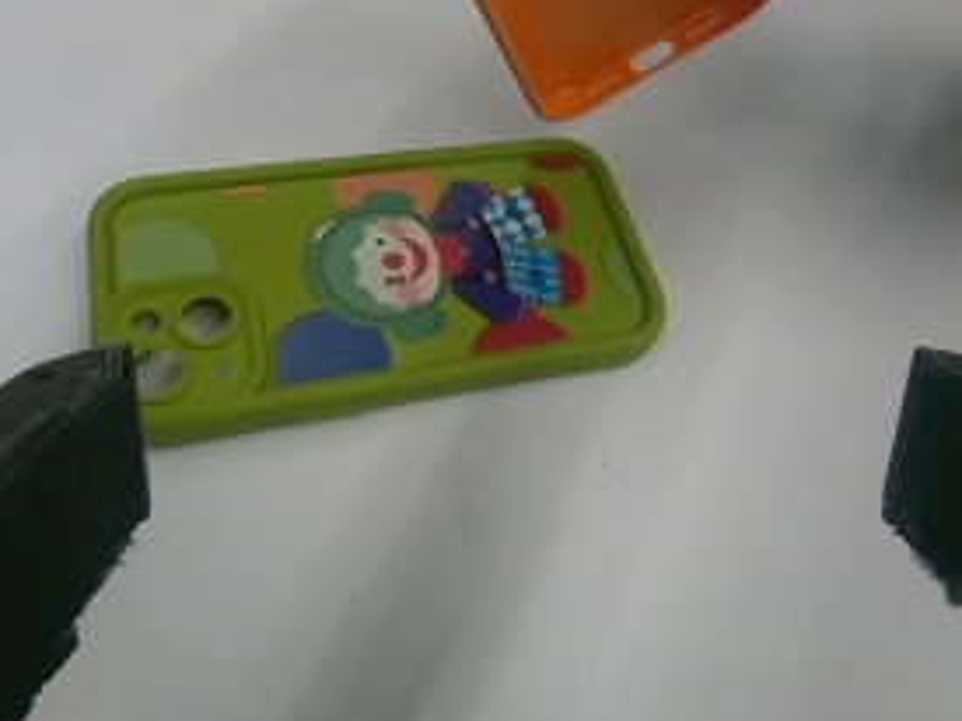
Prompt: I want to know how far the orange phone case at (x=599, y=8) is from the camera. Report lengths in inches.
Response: 7.7

